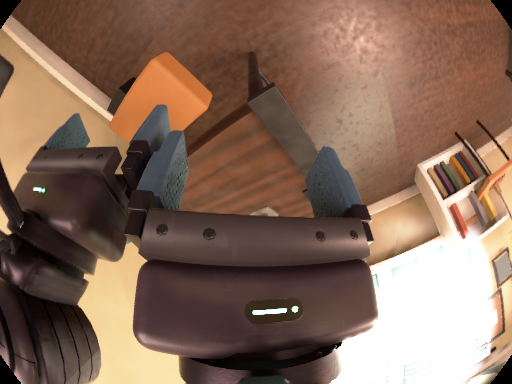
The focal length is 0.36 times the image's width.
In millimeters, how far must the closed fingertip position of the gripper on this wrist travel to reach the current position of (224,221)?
73

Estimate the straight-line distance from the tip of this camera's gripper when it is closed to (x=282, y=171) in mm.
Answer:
259

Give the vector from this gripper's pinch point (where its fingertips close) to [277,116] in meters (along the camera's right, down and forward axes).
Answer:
(0.036, -0.091, 0.135)

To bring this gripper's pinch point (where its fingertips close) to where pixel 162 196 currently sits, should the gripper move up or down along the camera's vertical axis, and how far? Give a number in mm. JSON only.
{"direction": "down", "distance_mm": 27}

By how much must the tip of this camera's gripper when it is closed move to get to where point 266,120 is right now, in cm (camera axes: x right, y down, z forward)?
(1.9, -8.6, 14.1)

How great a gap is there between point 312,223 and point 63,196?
11.9 centimetres

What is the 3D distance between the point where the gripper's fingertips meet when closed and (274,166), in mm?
244

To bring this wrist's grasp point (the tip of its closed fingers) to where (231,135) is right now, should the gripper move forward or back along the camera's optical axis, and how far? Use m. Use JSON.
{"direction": "forward", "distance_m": 0.173}

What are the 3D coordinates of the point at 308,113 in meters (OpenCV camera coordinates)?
(0.338, -0.505, 1.069)

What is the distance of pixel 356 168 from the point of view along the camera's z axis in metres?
1.496

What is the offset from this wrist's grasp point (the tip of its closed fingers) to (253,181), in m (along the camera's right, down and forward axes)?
(-0.003, 0.002, 0.274)

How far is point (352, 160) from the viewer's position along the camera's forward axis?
1415 millimetres

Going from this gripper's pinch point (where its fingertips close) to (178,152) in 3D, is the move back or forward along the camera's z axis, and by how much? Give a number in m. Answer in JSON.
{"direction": "back", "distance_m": 0.028}

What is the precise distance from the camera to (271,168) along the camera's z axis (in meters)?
0.372

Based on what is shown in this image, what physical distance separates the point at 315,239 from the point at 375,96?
52.27 inches

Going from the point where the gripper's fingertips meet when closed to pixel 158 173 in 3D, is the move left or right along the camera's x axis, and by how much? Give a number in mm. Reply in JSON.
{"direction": "left", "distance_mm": 46}

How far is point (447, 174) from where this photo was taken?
4.008 ft

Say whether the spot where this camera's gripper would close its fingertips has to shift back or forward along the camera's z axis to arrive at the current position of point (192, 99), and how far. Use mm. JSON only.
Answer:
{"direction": "forward", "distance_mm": 66}

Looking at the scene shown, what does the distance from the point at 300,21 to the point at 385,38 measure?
1.728 ft

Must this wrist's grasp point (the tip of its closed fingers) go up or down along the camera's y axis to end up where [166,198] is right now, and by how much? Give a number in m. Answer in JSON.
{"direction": "down", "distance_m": 0.029}
